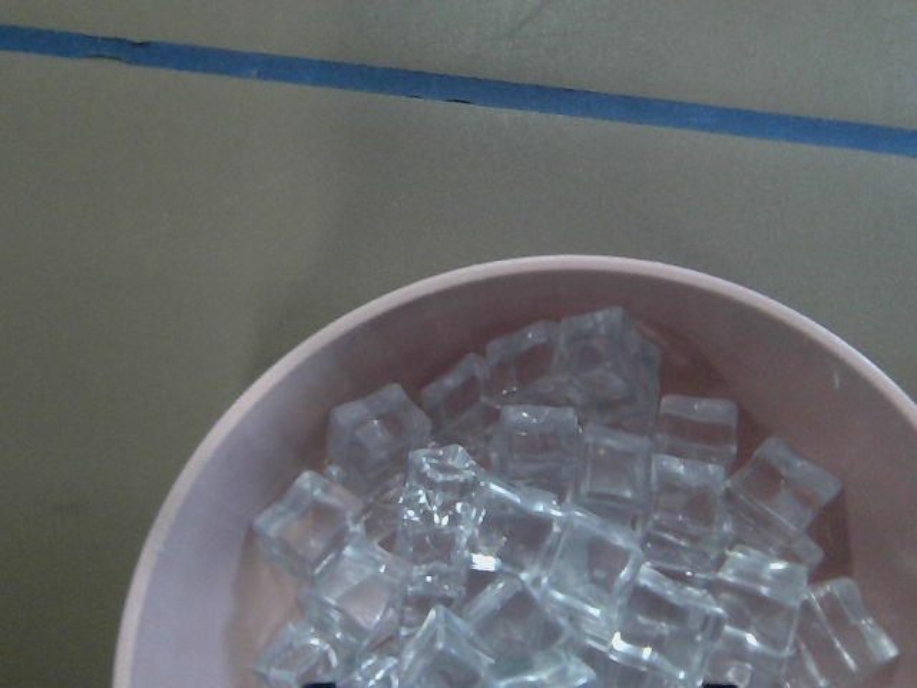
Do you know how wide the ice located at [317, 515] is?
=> 2.9cm
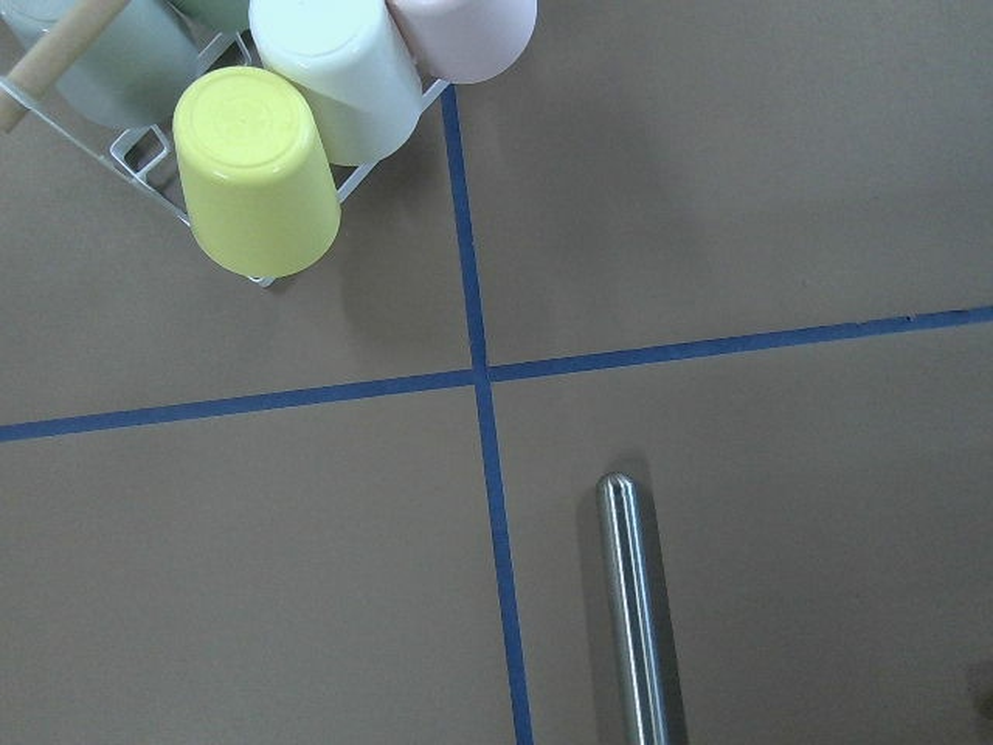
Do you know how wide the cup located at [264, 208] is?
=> 6.3cm
